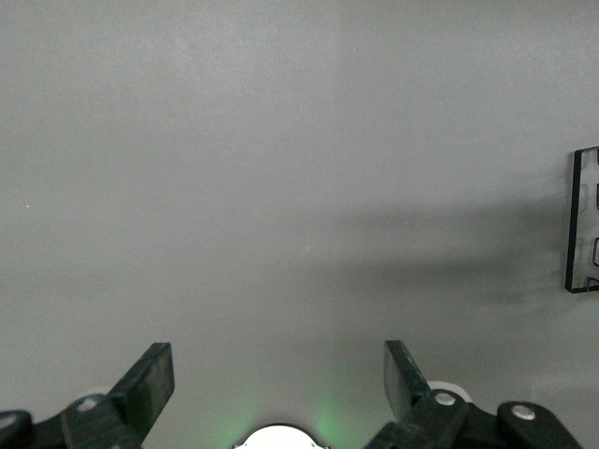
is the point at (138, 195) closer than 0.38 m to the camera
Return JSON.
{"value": false}
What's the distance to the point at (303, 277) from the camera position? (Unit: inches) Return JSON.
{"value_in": 22.8}
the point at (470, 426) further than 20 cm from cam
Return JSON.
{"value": false}
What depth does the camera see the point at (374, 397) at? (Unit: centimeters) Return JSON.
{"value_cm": 64.4}
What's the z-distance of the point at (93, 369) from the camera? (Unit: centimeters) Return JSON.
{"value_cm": 63.6}
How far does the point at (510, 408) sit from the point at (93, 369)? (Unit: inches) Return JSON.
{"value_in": 28.1}
